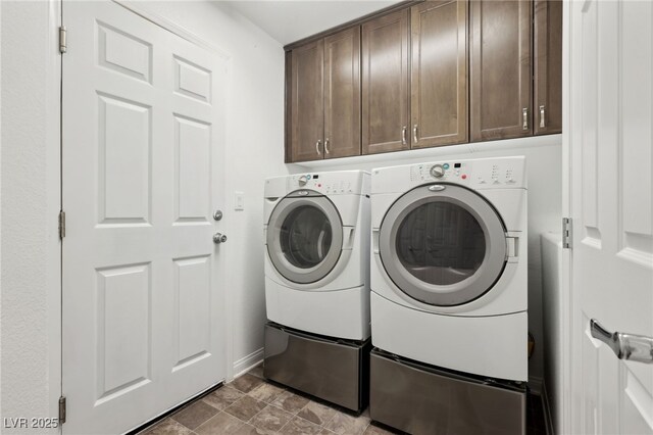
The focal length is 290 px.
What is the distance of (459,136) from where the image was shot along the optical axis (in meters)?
1.72

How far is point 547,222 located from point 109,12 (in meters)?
2.59

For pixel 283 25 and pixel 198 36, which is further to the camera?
pixel 283 25

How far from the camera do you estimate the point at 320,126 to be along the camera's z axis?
2225 millimetres

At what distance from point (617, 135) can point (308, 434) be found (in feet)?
5.34

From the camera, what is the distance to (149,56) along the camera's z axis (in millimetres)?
1500

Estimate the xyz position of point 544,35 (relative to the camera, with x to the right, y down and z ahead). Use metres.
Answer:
(1.11, -0.93, 1.49)

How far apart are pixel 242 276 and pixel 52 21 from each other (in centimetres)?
156

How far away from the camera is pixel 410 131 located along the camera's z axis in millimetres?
1871

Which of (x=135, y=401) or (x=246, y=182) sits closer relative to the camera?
(x=135, y=401)

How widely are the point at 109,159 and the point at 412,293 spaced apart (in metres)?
1.55

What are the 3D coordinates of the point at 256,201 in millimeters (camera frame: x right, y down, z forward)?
(-519, -117, 2158)

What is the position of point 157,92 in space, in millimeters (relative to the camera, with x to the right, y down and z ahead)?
(-886, -656, 1525)

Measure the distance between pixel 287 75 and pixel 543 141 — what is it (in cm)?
189

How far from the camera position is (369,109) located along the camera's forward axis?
202 cm

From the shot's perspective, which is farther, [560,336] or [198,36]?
[198,36]

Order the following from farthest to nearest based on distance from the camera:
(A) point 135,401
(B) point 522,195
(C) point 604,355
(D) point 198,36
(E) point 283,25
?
1. (E) point 283,25
2. (D) point 198,36
3. (A) point 135,401
4. (B) point 522,195
5. (C) point 604,355

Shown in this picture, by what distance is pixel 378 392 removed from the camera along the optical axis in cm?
148

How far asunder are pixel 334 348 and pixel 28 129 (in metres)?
1.64

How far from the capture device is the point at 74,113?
1.25 meters

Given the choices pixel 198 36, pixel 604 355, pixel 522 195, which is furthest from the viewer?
pixel 198 36

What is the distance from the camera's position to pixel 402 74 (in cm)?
189

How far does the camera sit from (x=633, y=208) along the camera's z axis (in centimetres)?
48
